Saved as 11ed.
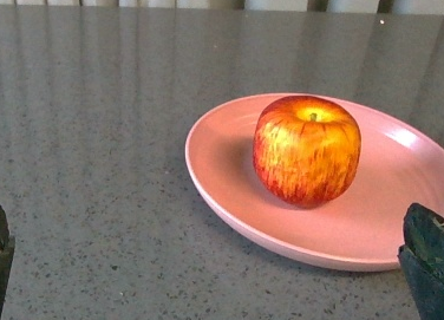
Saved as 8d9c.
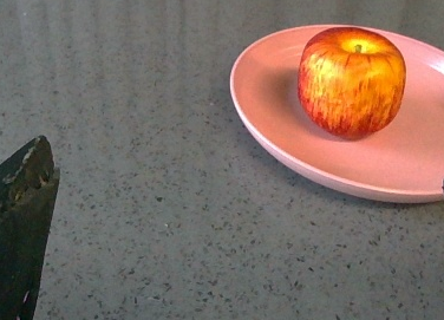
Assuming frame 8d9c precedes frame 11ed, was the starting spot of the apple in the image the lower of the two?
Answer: no
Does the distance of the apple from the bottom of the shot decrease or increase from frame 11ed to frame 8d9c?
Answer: increase
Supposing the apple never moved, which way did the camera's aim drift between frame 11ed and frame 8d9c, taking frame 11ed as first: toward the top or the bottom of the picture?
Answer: the bottom
